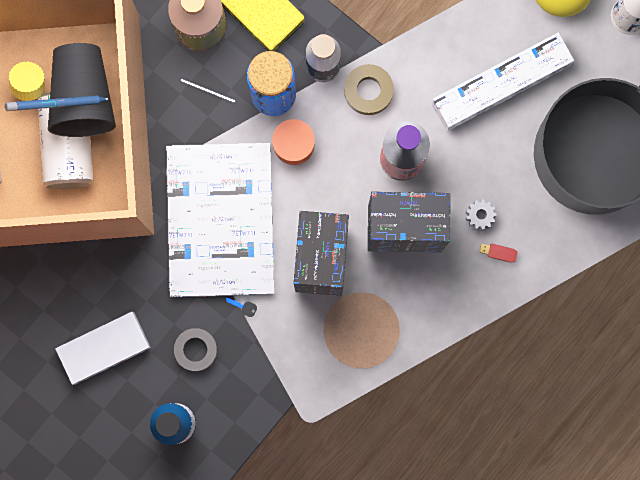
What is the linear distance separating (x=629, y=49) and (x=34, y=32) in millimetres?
804

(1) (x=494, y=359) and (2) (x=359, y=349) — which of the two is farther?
(1) (x=494, y=359)

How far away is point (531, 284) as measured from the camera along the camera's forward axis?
2270mm

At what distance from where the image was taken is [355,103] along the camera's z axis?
7.465 ft

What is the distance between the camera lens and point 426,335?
2264 mm

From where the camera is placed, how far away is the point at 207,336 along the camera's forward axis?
2.245 meters

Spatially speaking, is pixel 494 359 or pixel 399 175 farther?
pixel 494 359

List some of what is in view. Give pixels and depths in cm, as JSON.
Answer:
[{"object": "pen", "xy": [53, 103], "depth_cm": 211.7}, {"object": "bottle", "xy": [172, 423], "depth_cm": 212.8}]

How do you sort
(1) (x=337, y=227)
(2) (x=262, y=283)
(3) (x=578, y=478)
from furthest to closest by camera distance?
(3) (x=578, y=478)
(2) (x=262, y=283)
(1) (x=337, y=227)

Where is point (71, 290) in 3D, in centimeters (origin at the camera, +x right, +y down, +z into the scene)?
(-33.1, 6.7, 227.1)

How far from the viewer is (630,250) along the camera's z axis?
9.549 feet

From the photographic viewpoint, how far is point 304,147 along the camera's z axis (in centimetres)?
225.1

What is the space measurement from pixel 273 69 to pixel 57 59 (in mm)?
280

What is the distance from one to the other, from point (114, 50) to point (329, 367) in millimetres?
516

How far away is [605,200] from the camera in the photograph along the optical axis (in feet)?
7.471

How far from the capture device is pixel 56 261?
2.275 metres

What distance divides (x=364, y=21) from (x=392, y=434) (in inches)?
28.04

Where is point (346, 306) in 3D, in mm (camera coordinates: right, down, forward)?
(35, 88, 2264)
